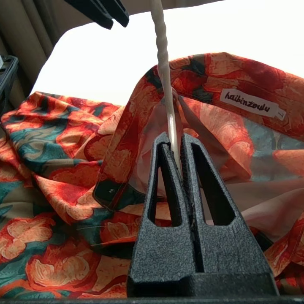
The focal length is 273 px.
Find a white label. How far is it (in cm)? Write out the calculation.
Position in the image: (252, 103)
Edge pixels: (221, 93), (285, 115)
Apparent size = √((285 - 221)² + (115 - 93)²) = 68 px
True size ≈ 5.3 cm
Depth = focal length · true size / apparent size = 273 · 5.3 / 68 = 21.3 cm
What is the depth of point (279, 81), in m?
0.20
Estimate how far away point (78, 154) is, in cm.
32.1
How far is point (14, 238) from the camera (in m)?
0.27
